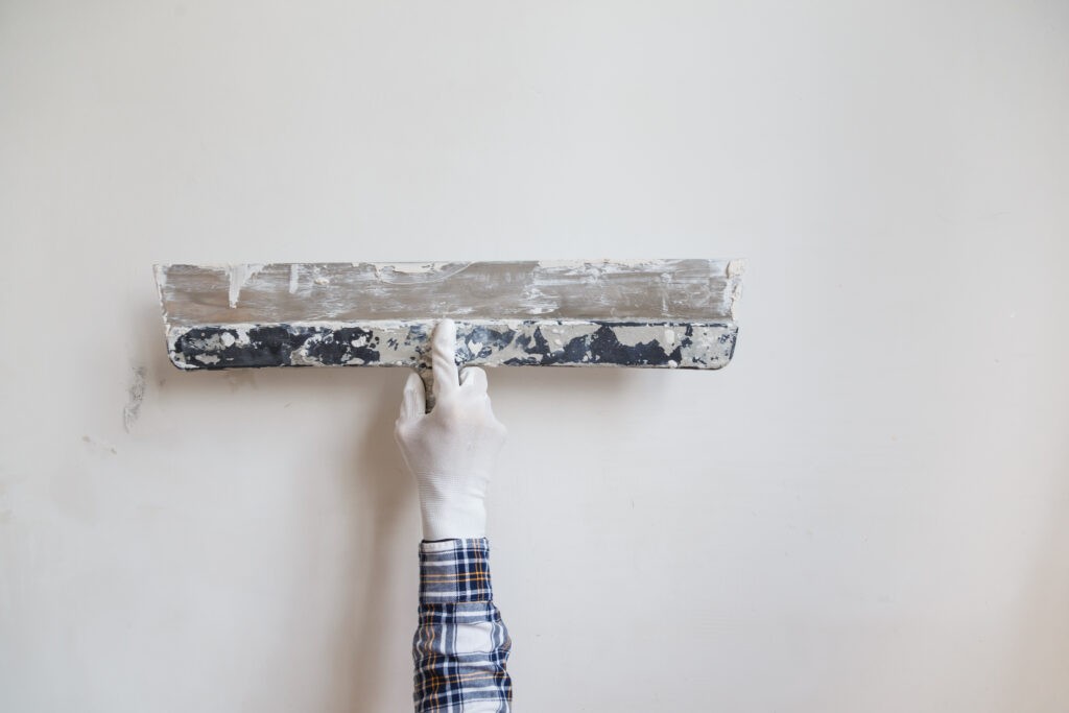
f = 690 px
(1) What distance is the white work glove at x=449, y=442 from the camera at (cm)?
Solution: About 70.3 centimeters.
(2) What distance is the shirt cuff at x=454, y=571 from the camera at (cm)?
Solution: About 68.7 centimeters.
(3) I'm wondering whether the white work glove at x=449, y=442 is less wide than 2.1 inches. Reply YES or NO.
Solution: NO.
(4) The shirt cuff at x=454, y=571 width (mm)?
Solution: About 70 millimeters.
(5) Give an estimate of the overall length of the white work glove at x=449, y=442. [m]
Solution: About 0.224 meters.
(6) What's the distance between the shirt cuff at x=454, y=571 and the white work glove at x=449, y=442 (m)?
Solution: About 0.128 meters.
